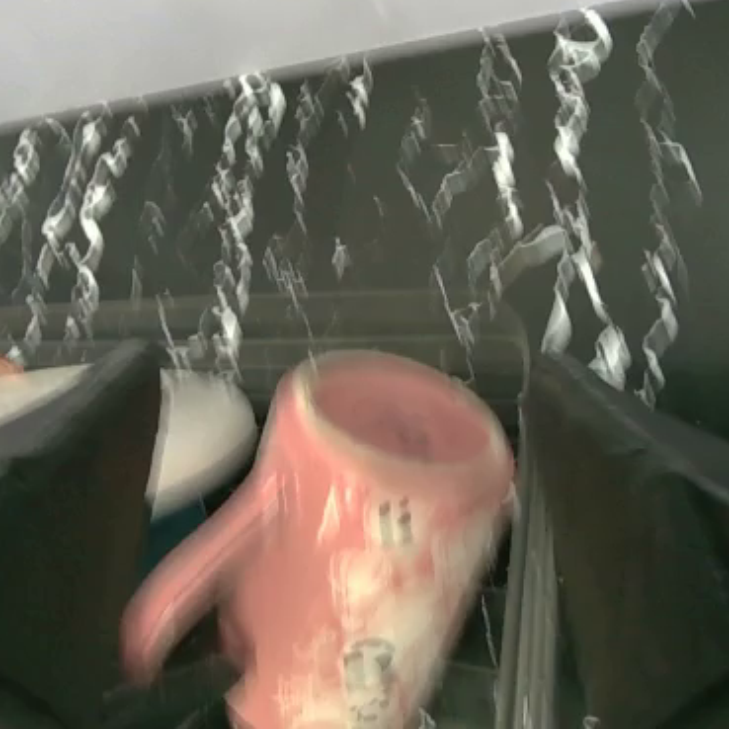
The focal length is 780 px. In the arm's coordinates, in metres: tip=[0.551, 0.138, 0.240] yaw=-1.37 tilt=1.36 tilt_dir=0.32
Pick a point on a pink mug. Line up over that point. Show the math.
Pink mug: pixel (342, 562)
Going straight down, the gripper lands at: (612, 511)
Offset right in the picture ≈ -0.053 m
Offset up in the picture ≈ -0.027 m
Picture right, in the arm's axes = (cos(yaw), sin(yaw)) = (cos(-1.37), sin(-1.37)) = (0.199, -0.980)
Picture up, in the arm's axes = (-sin(yaw), cos(yaw)) = (0.980, 0.199)
Move = offset right * picture right + offset up * picture up = -0.053 * (0.199, -0.980) + (-0.027) * (0.980, 0.199) = (-0.037, 0.047) m
New position = tip + move = (0.551, 0.138) + (-0.037, 0.047) = (0.514, 0.185) m
Distance to move = sqrt((-0.037)^2 + 0.047^2) = 0.060 m
Lined up before the move (within 0.02 m)? 0.060 >= 0.02, so no
